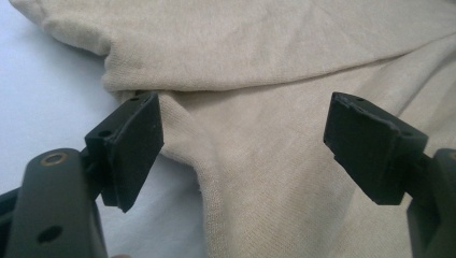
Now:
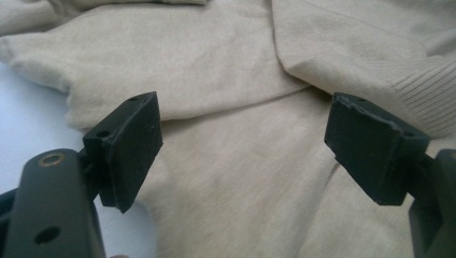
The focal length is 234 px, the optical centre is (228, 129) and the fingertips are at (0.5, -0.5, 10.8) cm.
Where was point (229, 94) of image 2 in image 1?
[264, 70]
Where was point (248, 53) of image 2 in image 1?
[281, 32]
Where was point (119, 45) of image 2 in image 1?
[152, 14]
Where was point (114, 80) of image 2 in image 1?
[151, 45]
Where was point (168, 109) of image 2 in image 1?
[205, 78]
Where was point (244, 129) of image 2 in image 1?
[279, 106]
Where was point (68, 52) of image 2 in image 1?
[102, 15]
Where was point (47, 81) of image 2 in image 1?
[84, 41]
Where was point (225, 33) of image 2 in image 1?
[257, 12]
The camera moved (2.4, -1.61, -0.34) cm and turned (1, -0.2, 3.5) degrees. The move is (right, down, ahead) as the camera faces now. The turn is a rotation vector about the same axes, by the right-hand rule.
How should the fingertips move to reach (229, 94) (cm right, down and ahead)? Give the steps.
In image 1: (264, 70)
Lens distortion: small
Without the rotation = (264, 70) rotated by (-1, 0.2, -3.5) degrees = (261, 72)
Shift in x = 261 - 229 = 32 px
Pixels from centre = 261 - 228 = 33 px
Depth = (focal length · move right - pixels from centre · move ahead) / shift = (234 · 2.4 - 33 · (-0.34)) / 32 = (561.6 - (-11.22)) / 32 = 572.82 / 32 = 17.9 cm
Right of the camera = (x - centre x) · depth / focal length = (229 - 228) · 17.9 / 234 = 0.1 cm
Down from the camera = (y - centre y) · depth / focal length = (94 - 129) · 17.9 / 234 = -2.7 cm
From the fingertips = (right, down, depth) - fingertips = (0.1, -2.7, 17.9) - (0.5, -0.5, 10.8) = (-0.4, -2.2, 7.1) cm
Between the fingers? no
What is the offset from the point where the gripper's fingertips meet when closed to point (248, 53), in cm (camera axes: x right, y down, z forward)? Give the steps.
In image 1: (281, 32)
Lens distortion: small
Without the rotation = (281, 32) rotated by (-1, 0.2, -3.5) degrees = (276, 34)
Shift in x = 276 - 248 = 28 px
Pixels from centre = 276 - 228 = 48 px
Depth = (focal length · move right - pixels from centre · move ahead) / shift = (234 · 2.4 - 48 · (-0.34)) / 28 = (561.6 - (-16.32)) / 28 = 577.92 / 28 = 20.6 cm
Right of the camera = (x - centre x) · depth / focal length = (248 - 228) · 20.6 / 234 = 1.8 cm
Down from the camera = (y - centre y) · depth / focal length = (53 - 129) · 20.6 / 234 = -6.7 cm
From the fingertips = (right, down, depth) - fingertips = (1.8, -6.7, 20.6) - (0.5, -0.5, 10.8) = (1.3, -6.2, 9.8) cm
Between the fingers? no
